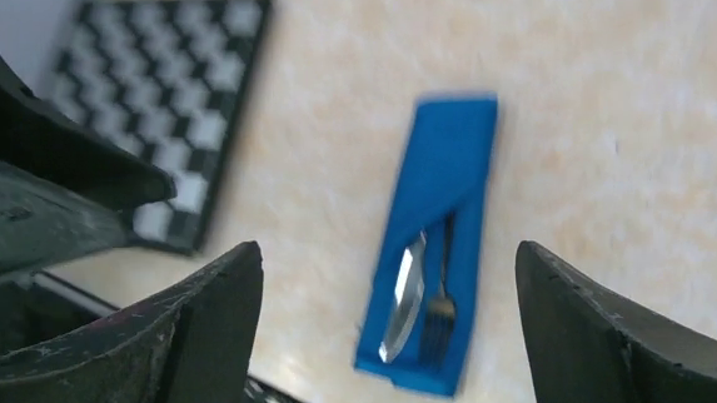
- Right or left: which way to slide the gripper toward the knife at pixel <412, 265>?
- right
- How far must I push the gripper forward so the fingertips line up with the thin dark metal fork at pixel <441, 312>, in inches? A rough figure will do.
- roughly 5 in
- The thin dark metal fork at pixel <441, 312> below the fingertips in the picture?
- yes
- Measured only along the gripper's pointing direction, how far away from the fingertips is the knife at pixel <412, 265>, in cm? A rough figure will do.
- roughly 17 cm
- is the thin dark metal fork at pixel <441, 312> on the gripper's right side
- yes
